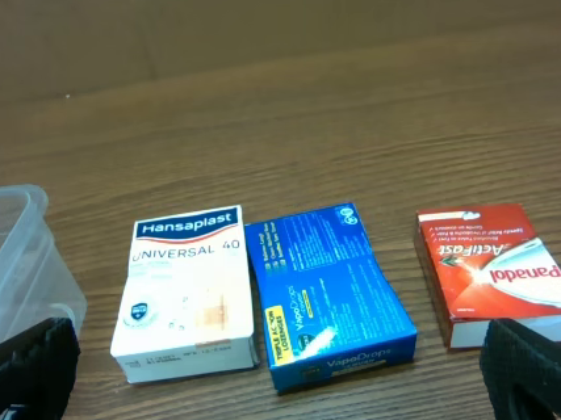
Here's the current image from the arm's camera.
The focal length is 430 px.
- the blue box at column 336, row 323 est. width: 0.073 m
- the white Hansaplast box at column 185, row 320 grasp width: 0.077 m
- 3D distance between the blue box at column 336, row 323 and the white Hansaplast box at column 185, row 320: 0.086 m
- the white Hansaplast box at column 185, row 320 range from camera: 0.245 m
